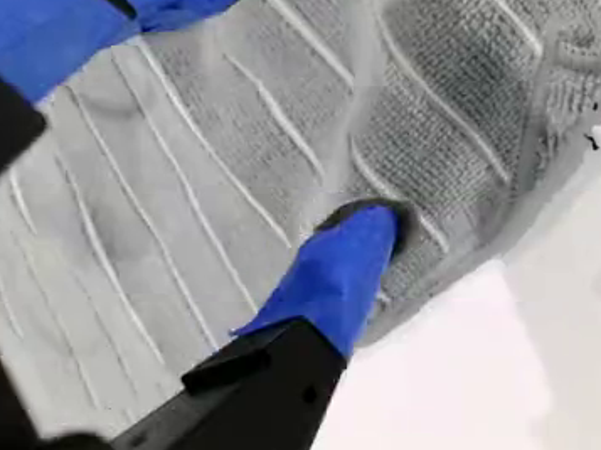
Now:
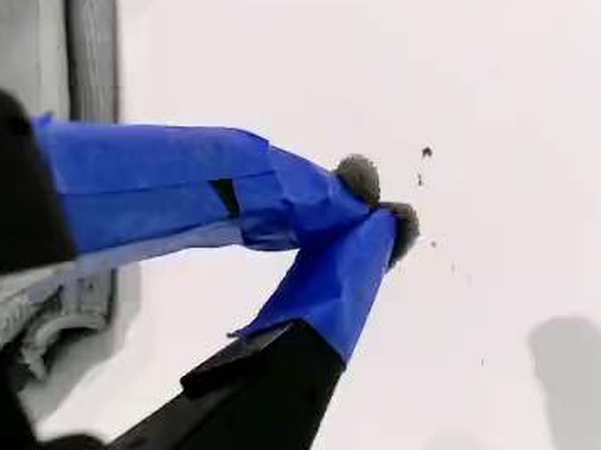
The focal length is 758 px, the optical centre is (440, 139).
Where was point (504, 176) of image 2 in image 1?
out of view
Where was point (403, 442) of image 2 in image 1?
out of view
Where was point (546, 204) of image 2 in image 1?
out of view
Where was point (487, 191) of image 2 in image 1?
out of view
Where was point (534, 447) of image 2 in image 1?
out of view
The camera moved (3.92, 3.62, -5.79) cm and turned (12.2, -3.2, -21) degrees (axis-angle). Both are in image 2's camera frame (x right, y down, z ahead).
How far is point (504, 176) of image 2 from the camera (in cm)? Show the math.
Same point in image 1: out of view, so can't triangulate
Estimated depth ≈ 20.2 cm
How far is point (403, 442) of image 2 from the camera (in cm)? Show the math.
Same point in image 1: out of view, so can't triangulate
Estimated depth ≈ 20.2 cm
